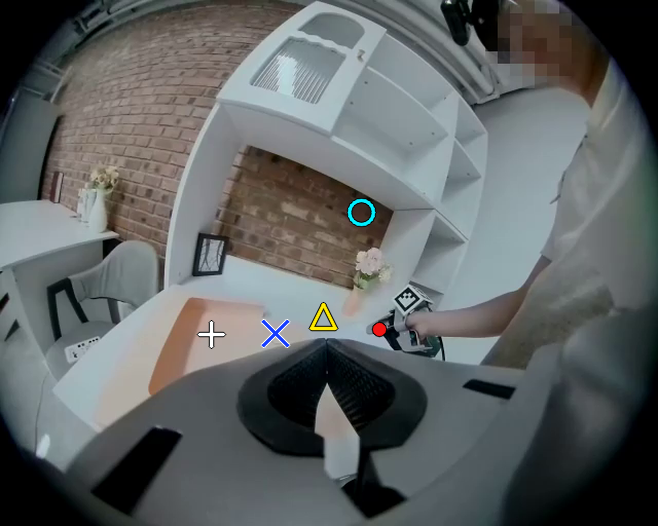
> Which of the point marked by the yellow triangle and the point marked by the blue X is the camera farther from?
Checking the point marked by the yellow triangle against the point marked by the blue X, the farther from the camera turns out to be the point marked by the yellow triangle.
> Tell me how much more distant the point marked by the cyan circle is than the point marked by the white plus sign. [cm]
The depth of the point marked by the cyan circle exceeds that of the point marked by the white plus sign by 43.4 cm.
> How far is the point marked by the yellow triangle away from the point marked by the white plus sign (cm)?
Straight-line distance, the point marked by the yellow triangle to the point marked by the white plus sign: 37.0 cm.
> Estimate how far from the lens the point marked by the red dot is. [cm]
The depth of the point marked by the red dot is 40.2 cm.
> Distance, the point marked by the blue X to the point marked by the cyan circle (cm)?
A straight line from the point marked by the blue X to the point marked by the cyan circle would be 62.3 cm long.
